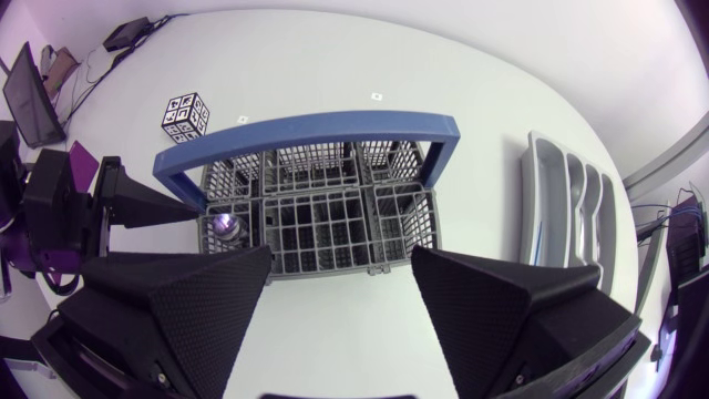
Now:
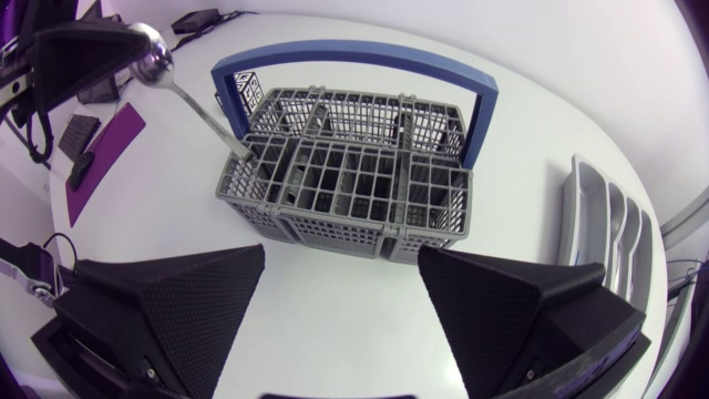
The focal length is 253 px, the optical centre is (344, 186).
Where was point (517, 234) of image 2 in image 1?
[480, 216]
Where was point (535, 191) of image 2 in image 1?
[493, 170]
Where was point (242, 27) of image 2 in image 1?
[176, 33]
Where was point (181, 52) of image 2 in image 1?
[117, 73]
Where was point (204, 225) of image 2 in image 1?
hidden
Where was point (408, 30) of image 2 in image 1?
[348, 12]
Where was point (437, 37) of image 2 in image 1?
[379, 16]
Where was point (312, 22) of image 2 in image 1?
[247, 17]
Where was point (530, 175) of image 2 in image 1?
[487, 155]
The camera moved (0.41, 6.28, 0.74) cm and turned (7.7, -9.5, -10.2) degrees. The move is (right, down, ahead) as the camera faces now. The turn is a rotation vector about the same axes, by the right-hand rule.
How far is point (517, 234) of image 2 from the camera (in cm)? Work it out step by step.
In image 1: (480, 216)
Lens distortion: too large to triangulate
Depth by eye ≈ 28.3 cm
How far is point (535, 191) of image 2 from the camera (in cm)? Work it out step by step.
In image 1: (493, 170)
Lens distortion: too large to triangulate
Depth by eye ≈ 31.2 cm
